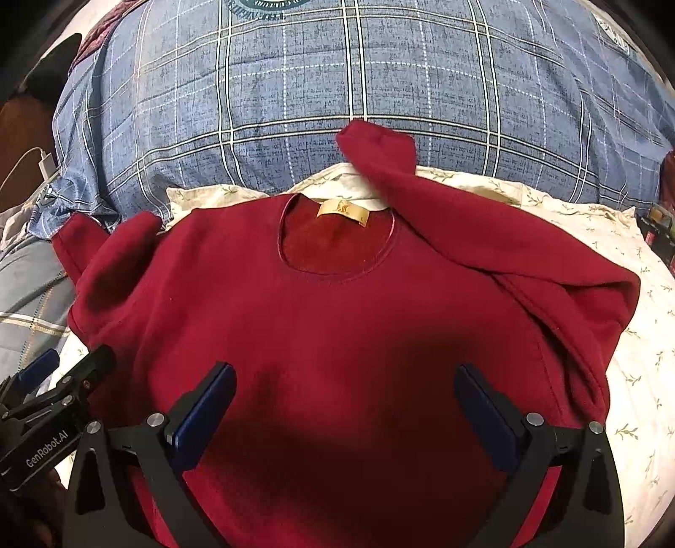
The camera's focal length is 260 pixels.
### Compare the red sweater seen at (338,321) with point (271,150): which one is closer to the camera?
The red sweater seen at (338,321)

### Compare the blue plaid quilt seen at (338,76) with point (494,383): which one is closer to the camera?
Point (494,383)

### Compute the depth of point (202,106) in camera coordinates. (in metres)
Around 0.21 m

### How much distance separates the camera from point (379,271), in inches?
Around 7 in

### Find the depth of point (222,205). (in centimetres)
Around 26 cm

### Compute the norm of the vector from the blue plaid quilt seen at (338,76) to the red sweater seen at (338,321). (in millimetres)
Around 242 mm

